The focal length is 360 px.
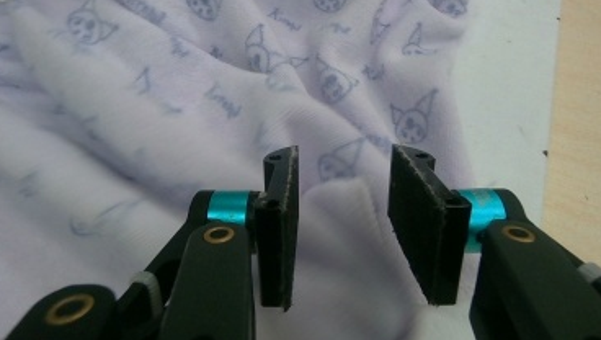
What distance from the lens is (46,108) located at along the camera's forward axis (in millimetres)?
176

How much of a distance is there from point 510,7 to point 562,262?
9.72 inches

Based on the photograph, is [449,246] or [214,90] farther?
[214,90]

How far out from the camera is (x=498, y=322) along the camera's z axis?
6.4 centimetres

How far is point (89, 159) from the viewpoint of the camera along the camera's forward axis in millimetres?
164

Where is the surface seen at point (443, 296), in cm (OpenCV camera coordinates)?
(3.1, 2.8, 7.7)

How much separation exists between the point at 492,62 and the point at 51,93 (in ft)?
0.79

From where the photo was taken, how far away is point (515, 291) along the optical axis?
0.06 m

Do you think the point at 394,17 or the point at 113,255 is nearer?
the point at 113,255

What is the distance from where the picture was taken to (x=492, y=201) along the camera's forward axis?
78 mm

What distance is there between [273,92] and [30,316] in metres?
0.13

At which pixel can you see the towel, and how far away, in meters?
(208, 72), 0.177 meters

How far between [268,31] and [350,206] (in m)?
0.11

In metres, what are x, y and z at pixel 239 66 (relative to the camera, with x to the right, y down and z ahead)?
(-0.032, -0.054, 0.186)

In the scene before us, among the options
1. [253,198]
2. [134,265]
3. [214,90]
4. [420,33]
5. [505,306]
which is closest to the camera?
[505,306]

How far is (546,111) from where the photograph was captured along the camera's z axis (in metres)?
0.19

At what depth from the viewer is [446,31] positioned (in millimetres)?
207

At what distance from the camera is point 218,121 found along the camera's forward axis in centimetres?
16.6
